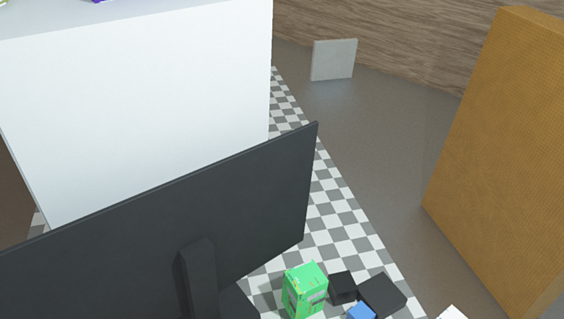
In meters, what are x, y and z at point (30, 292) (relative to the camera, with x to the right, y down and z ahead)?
(-0.342, 0.180, 0.514)

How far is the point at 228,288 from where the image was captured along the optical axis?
0.91 metres

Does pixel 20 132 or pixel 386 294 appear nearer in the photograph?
pixel 20 132

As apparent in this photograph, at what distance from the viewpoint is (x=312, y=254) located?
1.01 meters

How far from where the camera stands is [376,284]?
911 millimetres

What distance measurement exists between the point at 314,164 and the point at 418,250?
3.467ft

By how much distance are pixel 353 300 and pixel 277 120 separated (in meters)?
0.81

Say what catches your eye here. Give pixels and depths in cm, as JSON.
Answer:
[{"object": "block", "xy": [342, 288], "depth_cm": 87.6}, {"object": "box", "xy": [381, 296], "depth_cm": 88.7}]

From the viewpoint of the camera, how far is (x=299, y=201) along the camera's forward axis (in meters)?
0.84

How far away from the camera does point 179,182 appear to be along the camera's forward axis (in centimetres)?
58.1

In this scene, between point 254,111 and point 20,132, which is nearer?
point 20,132

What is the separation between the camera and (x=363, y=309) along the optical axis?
849mm

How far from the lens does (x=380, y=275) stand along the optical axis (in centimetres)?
93.1

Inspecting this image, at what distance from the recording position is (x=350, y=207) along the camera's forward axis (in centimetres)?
115.8

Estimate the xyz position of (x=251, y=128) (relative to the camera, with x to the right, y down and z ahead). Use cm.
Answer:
(-6.2, -6.4, 77.7)

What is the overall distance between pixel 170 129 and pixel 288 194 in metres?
0.28

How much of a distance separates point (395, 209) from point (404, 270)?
17.21 inches

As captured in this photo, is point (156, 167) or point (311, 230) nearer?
point (156, 167)
